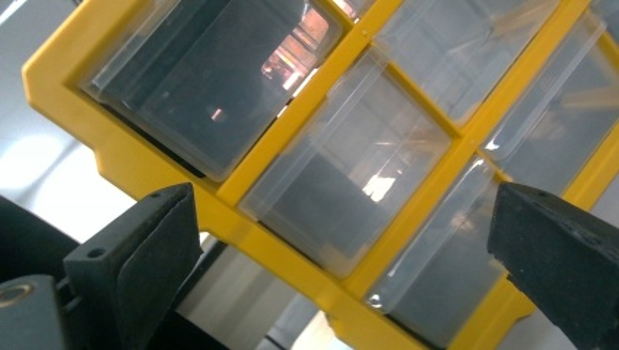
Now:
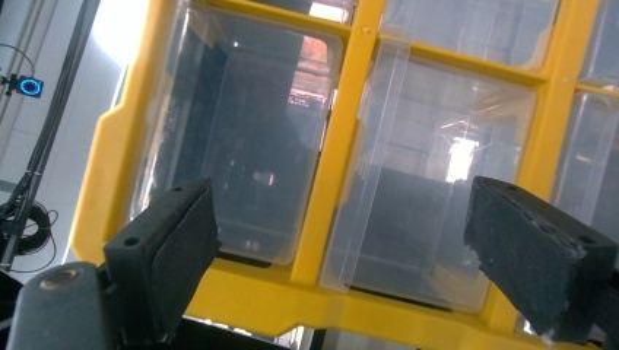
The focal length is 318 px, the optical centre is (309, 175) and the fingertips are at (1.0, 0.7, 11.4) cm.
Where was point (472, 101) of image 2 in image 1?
[410, 131]
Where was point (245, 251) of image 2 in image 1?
[185, 157]
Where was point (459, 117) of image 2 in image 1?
[395, 140]
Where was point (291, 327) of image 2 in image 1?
[200, 229]
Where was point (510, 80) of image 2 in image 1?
[442, 126]
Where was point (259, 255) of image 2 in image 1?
[196, 165]
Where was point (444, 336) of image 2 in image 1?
[312, 282]
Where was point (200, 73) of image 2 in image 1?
[202, 7]
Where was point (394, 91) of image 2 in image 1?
[359, 92]
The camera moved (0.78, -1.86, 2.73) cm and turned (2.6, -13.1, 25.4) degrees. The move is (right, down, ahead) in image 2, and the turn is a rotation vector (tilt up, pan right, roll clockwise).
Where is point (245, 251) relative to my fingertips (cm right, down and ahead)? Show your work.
In image 1: (185, 157)
Lens distortion: small
Without the rotation = (185, 157) rotated by (-2.6, 13.1, -25.4) degrees = (268, 208)
Shift in y = 208 - 251 = -43 px
Pixels from centre = 208 - 175 = 33 px
Depth = (focal length * move down - pixels from centre * move ahead) / shift = (318 * (-1.86) - 33 * 2.73) / (-43) = (-591.48 - 90.09) / (-43) = -681.57 / (-43) = 15.9 cm
Right of the camera = (x - centre x) * depth / focal length = (245 - 309) * 15.9 / 318 = -3.2 cm
Down from the camera = (y - centre y) * depth / focal length = (251 - 175) * 15.9 / 318 = 3.8 cm
Offset = (right, down, depth) - fingertips = (-3.2, 3.8, 15.9) - (1.0, 0.7, 11.4) = (-4.2, 3.1, 4.5) cm
If I closed now, would that point be between the fingertips? no
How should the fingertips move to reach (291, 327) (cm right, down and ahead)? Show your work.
In image 1: (200, 229)
Lens distortion: small
Without the rotation = (200, 229) rotated by (-2.6, 13.1, -25.4) degrees = (309, 266)
Shift in y = 266 - 327 = -61 px
Pixels from centre = 266 - 175 = 91 px
Depth = (focal length * move down - pixels from centre * move ahead) / shift = (318 * (-1.86) - 91 * 2.73) / (-61) = (-591.48 - 248.43) / (-61) = -839.91 / (-61) = 13.8 cm
Right of the camera = (x - centre x) * depth / focal length = (291 - 309) * 13.8 / 318 = -0.8 cm
Down from the camera = (y - centre y) * depth / focal length = (327 - 175) * 13.8 / 318 = 6.6 cm
Offset = (right, down, depth) - fingertips = (-0.8, 6.6, 13.8) - (1.0, 0.7, 11.4) = (-1.8, 5.9, 2.4) cm
If I closed now, would that point be between the fingertips? no
